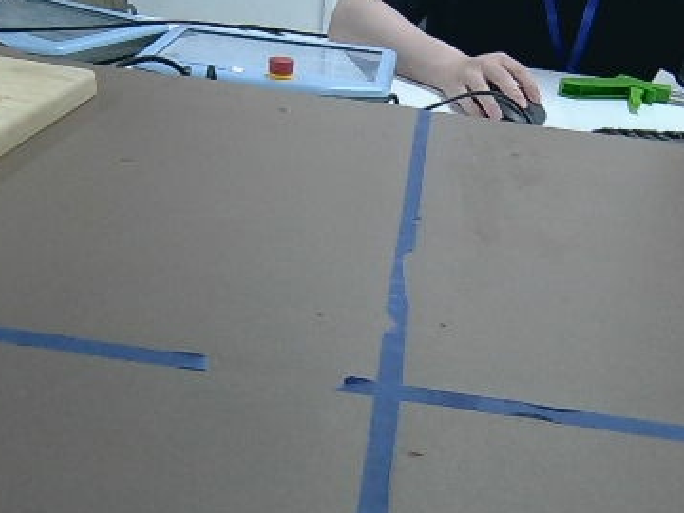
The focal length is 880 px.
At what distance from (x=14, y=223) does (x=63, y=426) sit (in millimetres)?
170

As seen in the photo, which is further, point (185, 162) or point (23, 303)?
point (185, 162)

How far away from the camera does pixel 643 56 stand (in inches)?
54.69

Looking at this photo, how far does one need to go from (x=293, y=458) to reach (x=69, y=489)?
0.236ft

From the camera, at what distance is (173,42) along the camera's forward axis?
3.681 ft

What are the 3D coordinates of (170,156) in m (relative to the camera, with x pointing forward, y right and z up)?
(0.541, -0.104, 0.060)

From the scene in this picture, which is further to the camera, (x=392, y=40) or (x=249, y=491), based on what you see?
(x=392, y=40)

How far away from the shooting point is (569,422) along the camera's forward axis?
330 mm

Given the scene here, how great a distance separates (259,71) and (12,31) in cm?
29.6

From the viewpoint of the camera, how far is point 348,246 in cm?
45.5

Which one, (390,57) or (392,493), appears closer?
(392,493)

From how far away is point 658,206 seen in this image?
55.9 cm

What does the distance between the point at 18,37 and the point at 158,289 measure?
2.509 ft

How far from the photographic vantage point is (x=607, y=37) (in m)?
1.38

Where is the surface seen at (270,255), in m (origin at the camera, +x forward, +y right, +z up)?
(0.434, -0.035, 0.000)

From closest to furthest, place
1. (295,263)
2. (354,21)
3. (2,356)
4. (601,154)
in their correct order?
(2,356)
(295,263)
(601,154)
(354,21)

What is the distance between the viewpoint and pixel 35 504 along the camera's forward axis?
0.26 m

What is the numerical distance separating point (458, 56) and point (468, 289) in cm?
78.6

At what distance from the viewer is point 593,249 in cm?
48.4

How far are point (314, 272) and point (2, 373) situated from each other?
15.3cm

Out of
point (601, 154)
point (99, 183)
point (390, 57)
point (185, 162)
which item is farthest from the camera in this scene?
point (390, 57)

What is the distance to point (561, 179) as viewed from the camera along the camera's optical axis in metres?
0.58

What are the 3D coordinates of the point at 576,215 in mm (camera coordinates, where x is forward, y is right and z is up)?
(527, 141, 24)
